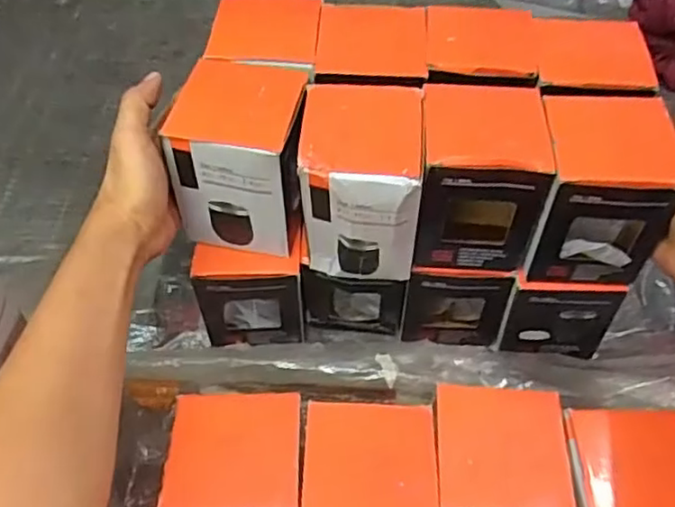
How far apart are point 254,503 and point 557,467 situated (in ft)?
0.666

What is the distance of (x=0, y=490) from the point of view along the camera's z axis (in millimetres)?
303

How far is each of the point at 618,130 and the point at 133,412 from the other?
1.537ft

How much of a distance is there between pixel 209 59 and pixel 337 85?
0.340 feet

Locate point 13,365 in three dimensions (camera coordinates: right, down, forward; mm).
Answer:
(-176, 61, 354)

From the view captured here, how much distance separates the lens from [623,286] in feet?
1.712

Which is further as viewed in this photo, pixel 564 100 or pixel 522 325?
pixel 522 325

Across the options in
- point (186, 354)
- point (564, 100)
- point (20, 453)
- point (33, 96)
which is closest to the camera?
point (20, 453)

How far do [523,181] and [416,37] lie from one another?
0.529 feet

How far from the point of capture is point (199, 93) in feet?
1.565

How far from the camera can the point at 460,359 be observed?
550 mm

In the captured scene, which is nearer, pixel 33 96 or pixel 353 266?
pixel 353 266

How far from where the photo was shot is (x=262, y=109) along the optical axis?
46.9 cm

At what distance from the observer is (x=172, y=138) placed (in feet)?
1.494

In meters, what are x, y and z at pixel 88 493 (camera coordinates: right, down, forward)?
(-0.125, 0.121, 0.328)

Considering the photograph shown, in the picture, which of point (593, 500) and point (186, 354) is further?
point (186, 354)

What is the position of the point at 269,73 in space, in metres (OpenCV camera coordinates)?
(-0.052, -0.139, 0.495)

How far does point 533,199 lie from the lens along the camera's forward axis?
464 mm

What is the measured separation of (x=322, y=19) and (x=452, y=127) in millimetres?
161

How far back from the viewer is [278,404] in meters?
0.456

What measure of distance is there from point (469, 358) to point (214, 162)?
269 mm

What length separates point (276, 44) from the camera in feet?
1.691

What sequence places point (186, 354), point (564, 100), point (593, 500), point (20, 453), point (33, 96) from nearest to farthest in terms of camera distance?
point (20, 453), point (593, 500), point (564, 100), point (186, 354), point (33, 96)
